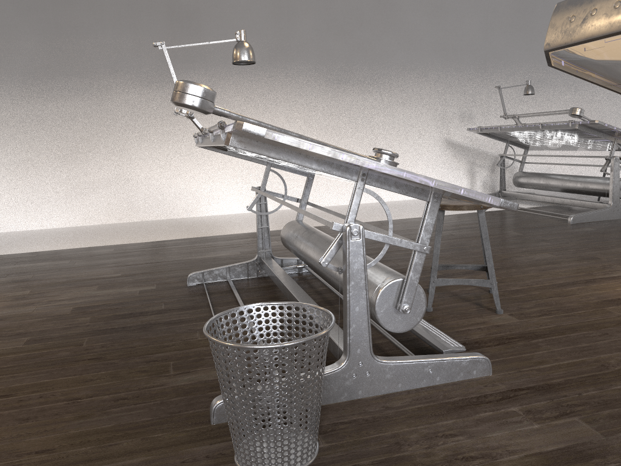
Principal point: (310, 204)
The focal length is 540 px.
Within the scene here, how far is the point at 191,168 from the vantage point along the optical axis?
6480mm

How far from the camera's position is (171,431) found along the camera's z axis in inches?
63.8

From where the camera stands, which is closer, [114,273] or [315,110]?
[114,273]

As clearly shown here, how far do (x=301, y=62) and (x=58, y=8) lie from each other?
280 cm

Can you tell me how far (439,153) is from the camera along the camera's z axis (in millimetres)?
7326

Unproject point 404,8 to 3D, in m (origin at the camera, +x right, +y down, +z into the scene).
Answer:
(1.23, -2.56, 6.98)

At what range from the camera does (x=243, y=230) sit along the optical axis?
17.5ft

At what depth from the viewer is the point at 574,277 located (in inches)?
122

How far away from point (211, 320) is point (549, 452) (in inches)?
38.2

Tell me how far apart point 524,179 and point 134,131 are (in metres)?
4.60

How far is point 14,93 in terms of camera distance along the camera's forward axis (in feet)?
19.4

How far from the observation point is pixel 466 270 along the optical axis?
11.0ft

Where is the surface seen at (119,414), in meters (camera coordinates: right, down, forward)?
(-0.62, 0.68, 1.74)

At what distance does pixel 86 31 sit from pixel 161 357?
4990mm

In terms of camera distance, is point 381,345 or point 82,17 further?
point 82,17

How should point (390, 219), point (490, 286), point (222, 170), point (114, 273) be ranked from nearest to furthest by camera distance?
1. point (390, 219)
2. point (490, 286)
3. point (114, 273)
4. point (222, 170)

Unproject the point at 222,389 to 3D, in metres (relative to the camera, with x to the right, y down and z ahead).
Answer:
(-0.23, 0.47, 1.38)

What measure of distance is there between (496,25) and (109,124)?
5236 mm

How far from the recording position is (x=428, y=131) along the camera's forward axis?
7249mm

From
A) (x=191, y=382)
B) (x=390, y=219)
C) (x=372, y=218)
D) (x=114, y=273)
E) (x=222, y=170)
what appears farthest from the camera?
(x=222, y=170)

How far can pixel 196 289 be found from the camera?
321 centimetres

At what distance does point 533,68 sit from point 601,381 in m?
6.65

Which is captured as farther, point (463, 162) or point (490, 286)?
point (463, 162)
